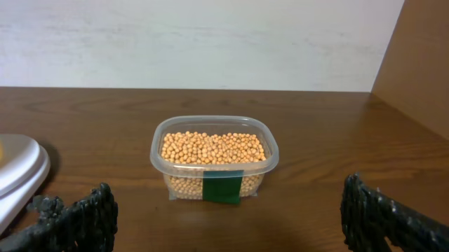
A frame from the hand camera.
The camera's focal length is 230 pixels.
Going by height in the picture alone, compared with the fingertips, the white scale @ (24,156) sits higher.
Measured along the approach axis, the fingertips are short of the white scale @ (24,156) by 17.7 cm.
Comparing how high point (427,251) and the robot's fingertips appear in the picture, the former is lower.
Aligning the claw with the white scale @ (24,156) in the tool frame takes 26.1 cm left and 8.9 cm down.
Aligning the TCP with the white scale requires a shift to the left.
